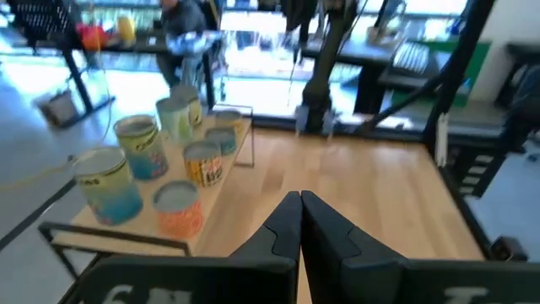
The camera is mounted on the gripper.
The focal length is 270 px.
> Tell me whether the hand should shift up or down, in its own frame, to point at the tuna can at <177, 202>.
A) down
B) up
A
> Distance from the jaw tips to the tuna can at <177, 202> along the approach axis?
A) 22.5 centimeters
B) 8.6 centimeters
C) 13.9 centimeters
A
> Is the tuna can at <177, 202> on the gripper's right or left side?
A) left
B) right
A
